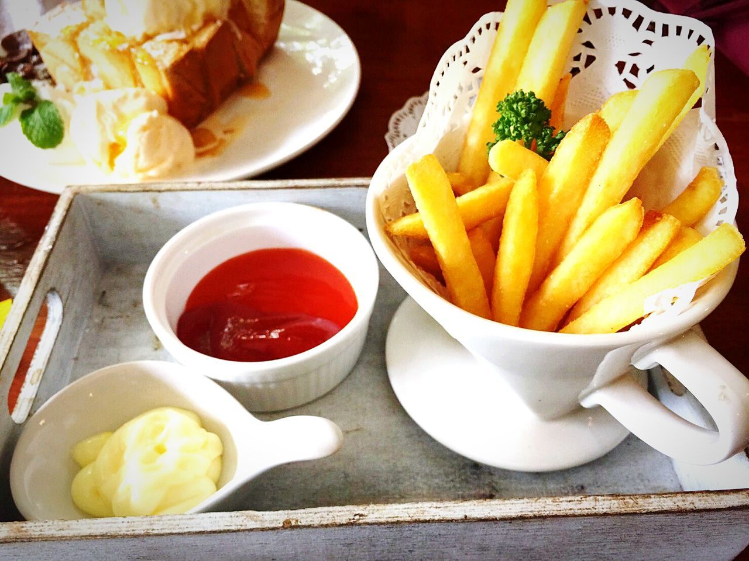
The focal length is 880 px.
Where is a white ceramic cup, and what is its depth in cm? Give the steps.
Pixel: (246, 238)
Edge pixels: (157, 256), (366, 335)
Span in pixels = sqrt((366 - 157)^2 + (335 - 256)^2) = 223 px
Real span: about 8.3 cm
Depth = focal length * real span / span in pixels = 880 * 8.3 / 223 = 32.8 cm
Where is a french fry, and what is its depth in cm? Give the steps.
Pixel: (631, 146)
Edge pixels: (554, 262), (681, 70)
Span in pixels = sqrt((681 - 554)^2 + (262 - 70)^2) = 230 px
Real span: about 6.9 cm
Depth = focal length * real span / span in pixels = 880 * 6.9 / 230 = 26.4 cm
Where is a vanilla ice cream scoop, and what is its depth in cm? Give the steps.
Pixel: (109, 121)
Edge pixels: (78, 148), (147, 90)
Span in pixels = sqrt((147 - 78)^2 + (148 - 90)^2) = 90 px
Real span: about 4.1 cm
Depth = focal length * real span / span in pixels = 880 * 4.1 / 90 = 40.1 cm
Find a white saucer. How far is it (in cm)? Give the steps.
Pixel: (484, 403)
Edge pixels: (385, 349), (587, 461)
Span in pixels = sqrt((587 - 385)^2 + (461 - 349)^2) = 231 px
Real span: about 8.0 cm
Depth = focal length * real span / span in pixels = 880 * 8.0 / 231 = 30.5 cm
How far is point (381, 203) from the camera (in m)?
0.30
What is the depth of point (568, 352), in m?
0.26
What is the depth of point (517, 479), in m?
0.30
